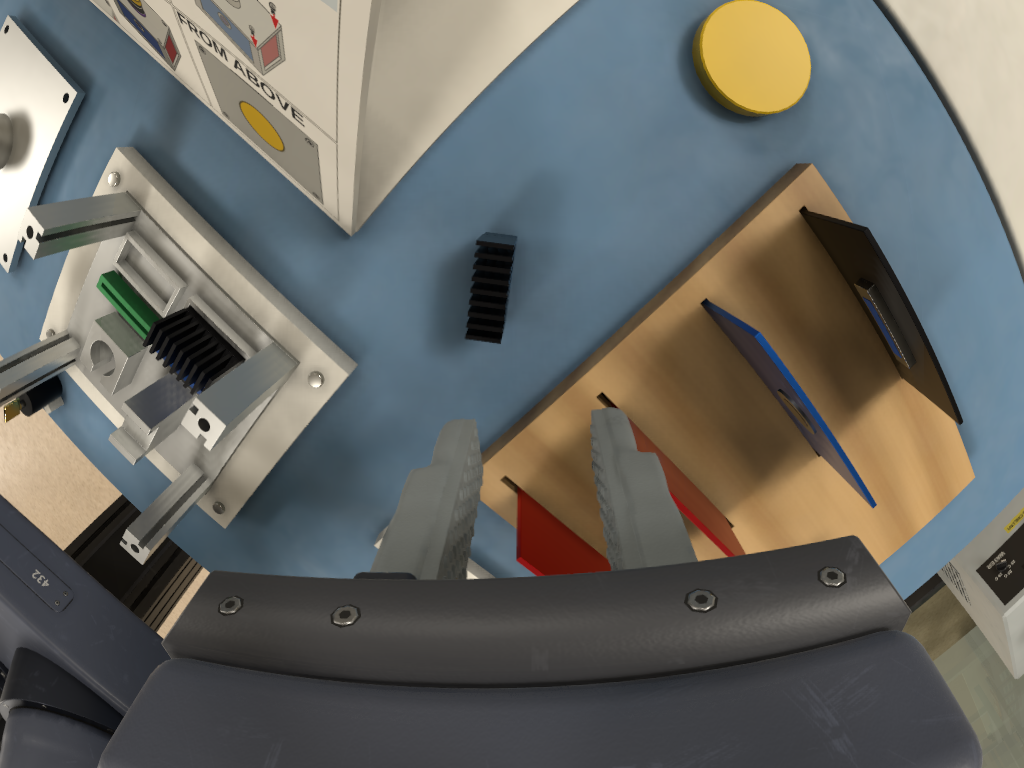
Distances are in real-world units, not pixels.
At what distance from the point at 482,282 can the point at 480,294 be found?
0.053ft

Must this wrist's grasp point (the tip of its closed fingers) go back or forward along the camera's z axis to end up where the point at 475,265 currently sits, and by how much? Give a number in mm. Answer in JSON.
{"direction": "forward", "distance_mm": 56}

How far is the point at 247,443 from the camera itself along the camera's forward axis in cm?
28.6

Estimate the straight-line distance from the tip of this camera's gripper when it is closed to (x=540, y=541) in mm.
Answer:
110

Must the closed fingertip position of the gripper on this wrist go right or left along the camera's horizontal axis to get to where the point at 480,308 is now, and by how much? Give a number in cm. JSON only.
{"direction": "left", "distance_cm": 2.2}

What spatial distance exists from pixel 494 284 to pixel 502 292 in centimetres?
1.5

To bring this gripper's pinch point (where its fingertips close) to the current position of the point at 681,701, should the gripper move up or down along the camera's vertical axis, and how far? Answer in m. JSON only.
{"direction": "down", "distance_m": 0.018}

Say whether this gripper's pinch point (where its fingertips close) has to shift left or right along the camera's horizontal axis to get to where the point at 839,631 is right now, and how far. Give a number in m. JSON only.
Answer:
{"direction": "right", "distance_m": 0.035}

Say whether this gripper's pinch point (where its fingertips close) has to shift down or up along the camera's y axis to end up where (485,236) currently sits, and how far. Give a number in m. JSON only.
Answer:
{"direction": "up", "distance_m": 0.085}

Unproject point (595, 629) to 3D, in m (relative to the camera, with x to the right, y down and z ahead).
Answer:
(0.011, 0.032, 0.063)

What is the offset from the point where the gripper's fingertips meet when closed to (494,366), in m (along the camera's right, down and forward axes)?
(-0.017, -0.027, 0.115)

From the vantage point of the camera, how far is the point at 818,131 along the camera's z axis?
0.721 ft

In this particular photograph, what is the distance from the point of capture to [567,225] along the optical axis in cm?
24.8

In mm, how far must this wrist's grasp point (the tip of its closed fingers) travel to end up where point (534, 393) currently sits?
120

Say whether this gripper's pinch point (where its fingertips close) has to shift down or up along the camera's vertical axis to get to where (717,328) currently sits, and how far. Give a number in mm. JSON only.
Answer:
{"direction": "up", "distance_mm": 46}

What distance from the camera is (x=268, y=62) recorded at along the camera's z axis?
0.134m

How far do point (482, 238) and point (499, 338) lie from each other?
0.045m

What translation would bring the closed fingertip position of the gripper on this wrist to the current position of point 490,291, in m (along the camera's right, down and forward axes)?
(-0.017, -0.058, 0.060)

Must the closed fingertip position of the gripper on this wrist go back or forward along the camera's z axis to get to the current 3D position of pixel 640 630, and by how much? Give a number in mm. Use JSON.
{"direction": "back", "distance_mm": 101}

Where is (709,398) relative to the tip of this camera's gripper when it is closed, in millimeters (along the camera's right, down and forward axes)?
(95, -11, 97)
